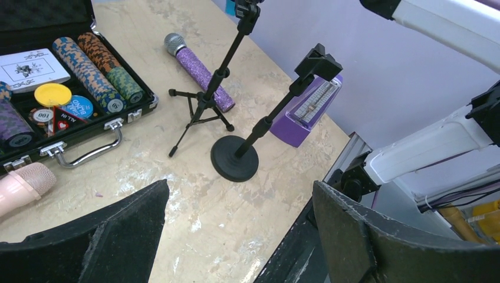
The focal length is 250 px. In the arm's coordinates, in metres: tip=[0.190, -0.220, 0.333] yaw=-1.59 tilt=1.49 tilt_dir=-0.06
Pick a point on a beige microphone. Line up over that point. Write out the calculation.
Beige microphone: at (28, 182)
Going straight down, the gripper lands at: (155, 273)
Offset right in the picture ≈ -0.188 m
Offset up in the picture ≈ 0.087 m
Picture right, in the arm's axes = (cos(yaw), sin(yaw)) = (cos(-1.59), sin(-1.59)) = (-0.019, -1.000)
Picture up, in the arm's axes = (-sin(yaw), cos(yaw)) = (1.000, -0.019)
Move = offset right × picture right + offset up × picture up = -0.188 × (-0.019, -1.000) + 0.087 × (1.000, -0.019) = (0.091, 0.186) m
Target = tip + move = (0.190, -0.220) + (0.091, 0.186) = (0.281, -0.034) m
Length of the move = √(0.091² + 0.186²) = 0.207 m
Lined up already (within 0.02 m)? 0.207 ≥ 0.02, so no
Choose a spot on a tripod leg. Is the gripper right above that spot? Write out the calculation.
Tripod leg: at (230, 127)
Going straight down, the gripper lands at: (155, 273)
Offset right in the picture ≈ 0.097 m
Offset up in the picture ≈ 0.310 m
Picture right, in the arm's axes = (cos(yaw), sin(yaw)) = (cos(-1.59), sin(-1.59)) = (-0.019, -1.000)
Picture up, in the arm's axes = (-sin(yaw), cos(yaw)) = (1.000, -0.019)
Move = offset right × picture right + offset up × picture up = 0.097 × (-0.019, -1.000) + 0.310 × (1.000, -0.019) = (0.308, -0.103) m
Target = tip + move = (0.190, -0.220) + (0.308, -0.103) = (0.498, -0.323) m
Length of the move = √(0.308² + (-0.103)²) = 0.325 m
Lined up (within 0.02 m)? 0.325 ≥ 0.02, so no
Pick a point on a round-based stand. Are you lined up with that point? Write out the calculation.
Round-based stand: at (236, 169)
Going straight down, the gripper lands at: (155, 273)
Offset right in the picture ≈ 0.119 m
Offset up in the picture ≈ 0.204 m
Picture right, in the arm's axes = (cos(yaw), sin(yaw)) = (cos(-1.59), sin(-1.59)) = (-0.019, -1.000)
Picture up, in the arm's axes = (-sin(yaw), cos(yaw)) = (1.000, -0.019)
Move = offset right × picture right + offset up × picture up = 0.119 × (-0.019, -1.000) + 0.204 × (1.000, -0.019) = (0.202, -0.123) m
Target = tip + move = (0.190, -0.220) + (0.202, -0.123) = (0.392, -0.343) m
Length of the move = √(0.202² + (-0.123)²) = 0.237 m
Lined up (within 0.02 m)? 0.237 ≥ 0.02, so no
